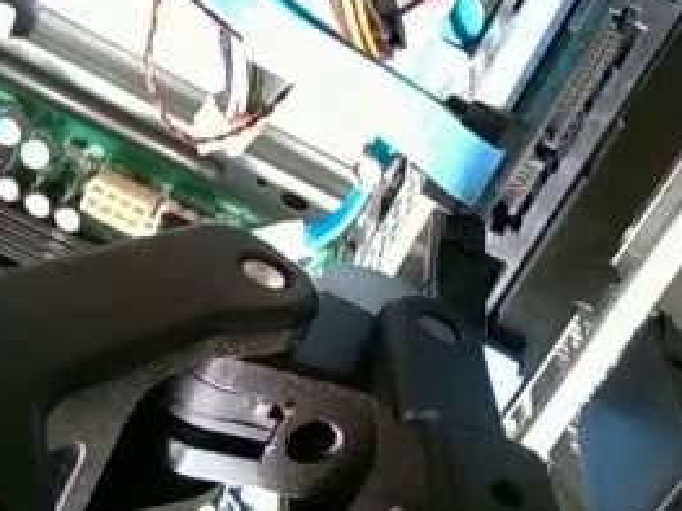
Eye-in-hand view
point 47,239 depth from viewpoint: 13 inches
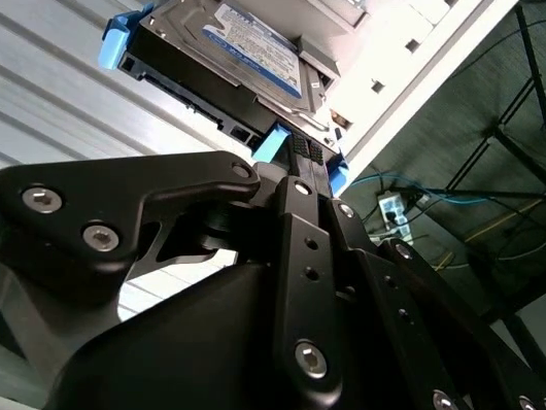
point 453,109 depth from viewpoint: 47 inches
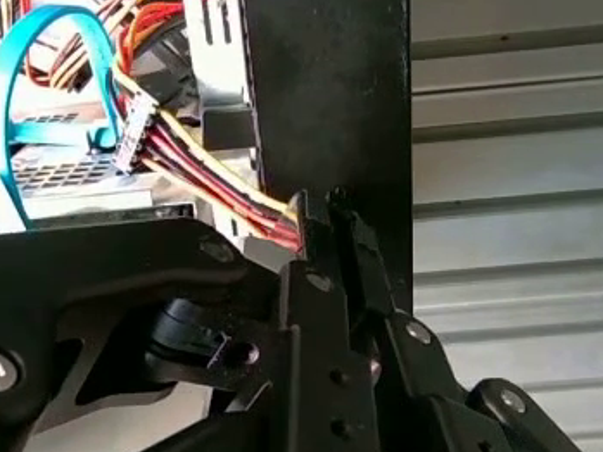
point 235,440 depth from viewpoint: 3 inches
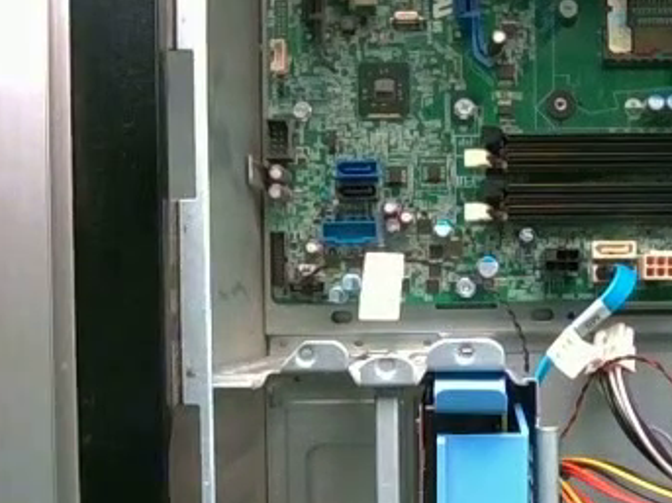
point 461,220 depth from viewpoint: 12 inches
